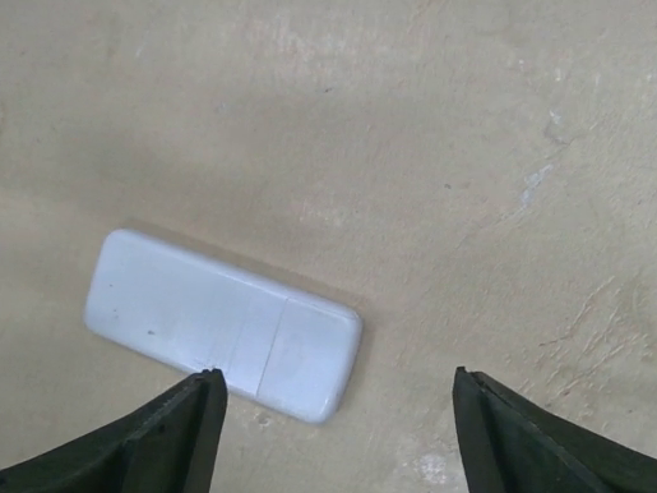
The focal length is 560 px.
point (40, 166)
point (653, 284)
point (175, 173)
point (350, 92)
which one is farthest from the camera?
point (40, 166)

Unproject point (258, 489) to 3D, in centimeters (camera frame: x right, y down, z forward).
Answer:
(-3.4, 11.8, 26.3)

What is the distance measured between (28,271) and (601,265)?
28.7 centimetres

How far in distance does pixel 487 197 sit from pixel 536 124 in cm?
3.6

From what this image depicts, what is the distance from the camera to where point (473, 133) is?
243 millimetres

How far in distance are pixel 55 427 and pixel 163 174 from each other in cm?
14.8

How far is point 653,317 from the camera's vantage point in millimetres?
220

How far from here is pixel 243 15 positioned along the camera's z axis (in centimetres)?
27.5

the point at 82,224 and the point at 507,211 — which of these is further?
the point at 82,224

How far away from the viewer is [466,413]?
0.13 metres

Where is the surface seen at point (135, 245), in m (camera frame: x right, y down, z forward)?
(-0.091, 0.000, 0.266)

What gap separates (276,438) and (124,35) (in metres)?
0.22

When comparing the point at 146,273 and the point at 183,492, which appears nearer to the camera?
the point at 183,492

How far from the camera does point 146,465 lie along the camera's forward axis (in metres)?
0.09

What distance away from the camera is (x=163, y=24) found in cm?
28.7

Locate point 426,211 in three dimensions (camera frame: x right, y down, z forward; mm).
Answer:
(44, -15, 247)

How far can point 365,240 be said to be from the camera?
254 mm

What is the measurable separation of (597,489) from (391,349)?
0.606ft

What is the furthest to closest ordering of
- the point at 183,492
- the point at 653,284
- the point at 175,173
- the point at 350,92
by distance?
the point at 175,173 > the point at 350,92 > the point at 653,284 > the point at 183,492

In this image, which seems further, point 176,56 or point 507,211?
point 176,56

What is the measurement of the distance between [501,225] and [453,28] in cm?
8.9

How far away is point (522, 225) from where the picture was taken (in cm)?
23.5

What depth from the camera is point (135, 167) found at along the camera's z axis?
0.29m
